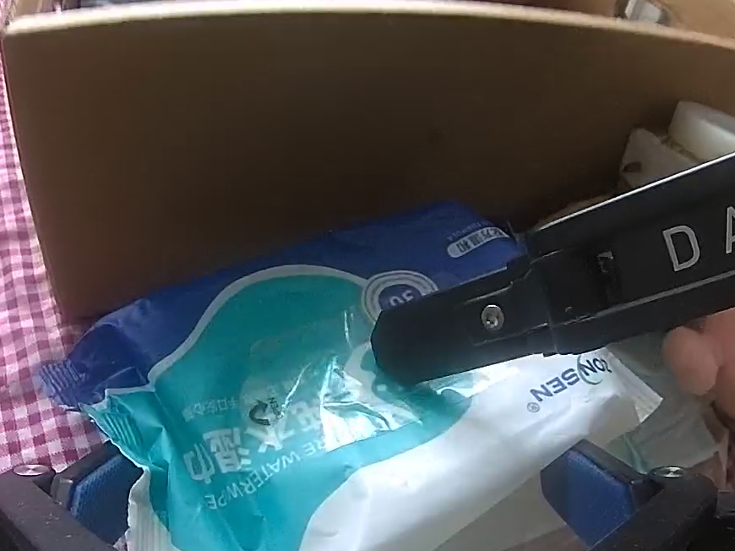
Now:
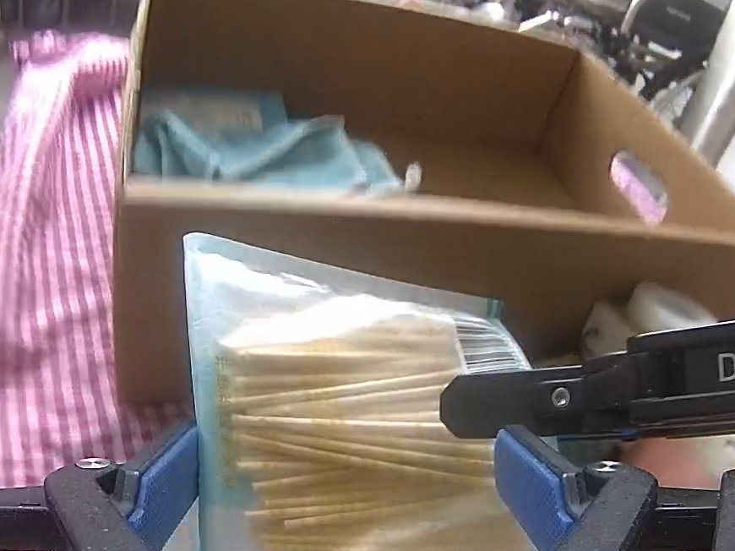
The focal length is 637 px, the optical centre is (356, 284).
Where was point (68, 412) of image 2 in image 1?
[3, 343]
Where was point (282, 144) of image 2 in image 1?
hidden
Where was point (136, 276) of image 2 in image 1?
[41, 144]
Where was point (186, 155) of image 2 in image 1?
hidden
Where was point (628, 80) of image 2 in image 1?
out of view
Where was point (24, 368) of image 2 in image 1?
out of view
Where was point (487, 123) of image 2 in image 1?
out of view
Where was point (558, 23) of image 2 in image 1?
out of view
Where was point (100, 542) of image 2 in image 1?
on the gripper
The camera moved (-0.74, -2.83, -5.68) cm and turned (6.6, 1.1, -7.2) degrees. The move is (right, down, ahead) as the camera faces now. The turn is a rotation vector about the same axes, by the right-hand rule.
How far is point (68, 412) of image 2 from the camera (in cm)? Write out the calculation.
In image 1: (3, 343)
Lens distortion: too large to triangulate
Estimated depth ≈ 25.3 cm
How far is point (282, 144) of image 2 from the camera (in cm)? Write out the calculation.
In image 1: hidden, so can't triangulate
Estimated depth ≈ 38.9 cm
